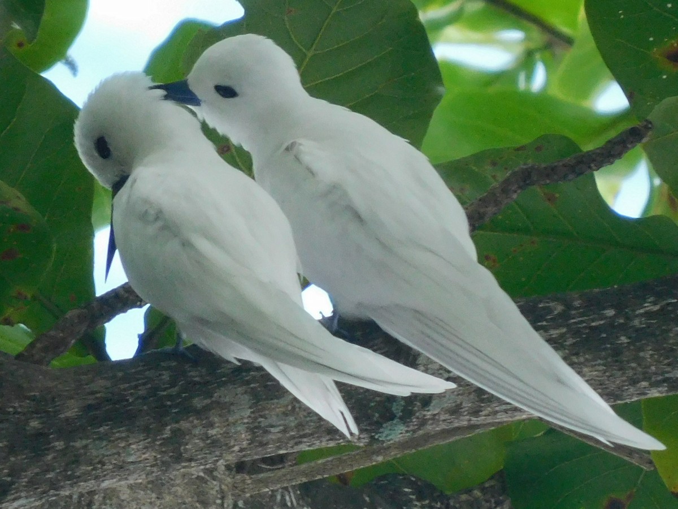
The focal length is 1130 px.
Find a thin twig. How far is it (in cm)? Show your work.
Pixel: (477, 215)
Edge pixels: (16, 357), (647, 134)
Size in pixels = √((647 - 16)² + (357 - 134)²) = 669 px
True size ≈ 30.0 cm
Depth = focal length · true size / size in pixels = 1130 · 30.0 / 669 = 50.7 cm
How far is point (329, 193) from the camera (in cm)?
45.1
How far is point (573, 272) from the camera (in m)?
0.566
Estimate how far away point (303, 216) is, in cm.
45.5
